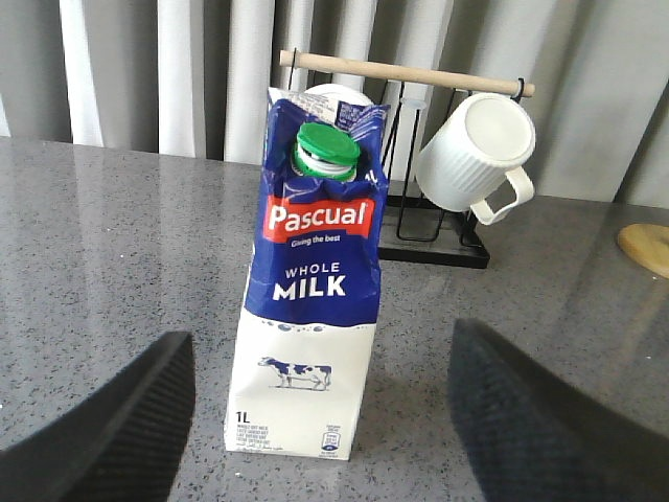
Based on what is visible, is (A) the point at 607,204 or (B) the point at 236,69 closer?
(B) the point at 236,69

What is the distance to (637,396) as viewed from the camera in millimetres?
396

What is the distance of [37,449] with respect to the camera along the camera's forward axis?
0.069 m

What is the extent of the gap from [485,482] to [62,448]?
0.232 ft

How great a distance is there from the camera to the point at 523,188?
0.443m

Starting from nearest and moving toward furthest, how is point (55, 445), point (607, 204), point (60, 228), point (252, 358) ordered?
point (55, 445)
point (252, 358)
point (60, 228)
point (607, 204)

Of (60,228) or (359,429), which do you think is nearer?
(359,429)

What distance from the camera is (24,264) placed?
432mm

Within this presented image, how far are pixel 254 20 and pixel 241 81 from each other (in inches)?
2.83

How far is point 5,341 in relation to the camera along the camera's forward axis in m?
0.357

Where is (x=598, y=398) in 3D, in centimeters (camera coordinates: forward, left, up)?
(38.8, -19.7, -12.8)

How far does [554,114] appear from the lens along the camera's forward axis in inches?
27.23

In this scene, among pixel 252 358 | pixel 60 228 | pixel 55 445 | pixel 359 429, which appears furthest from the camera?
pixel 60 228

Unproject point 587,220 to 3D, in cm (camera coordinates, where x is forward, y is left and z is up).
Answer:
(67.3, -33.0, 1.0)

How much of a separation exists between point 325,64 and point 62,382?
13.06 inches

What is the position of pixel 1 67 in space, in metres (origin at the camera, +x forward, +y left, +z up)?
(0.606, 0.392, 0.188)

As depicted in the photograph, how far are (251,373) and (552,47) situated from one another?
586mm

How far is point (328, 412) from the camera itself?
0.288 metres

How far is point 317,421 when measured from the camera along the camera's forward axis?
0.954 feet

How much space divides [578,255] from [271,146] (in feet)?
1.550

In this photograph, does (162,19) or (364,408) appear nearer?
(364,408)

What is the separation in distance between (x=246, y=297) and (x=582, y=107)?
58.5cm

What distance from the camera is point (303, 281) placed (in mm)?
239
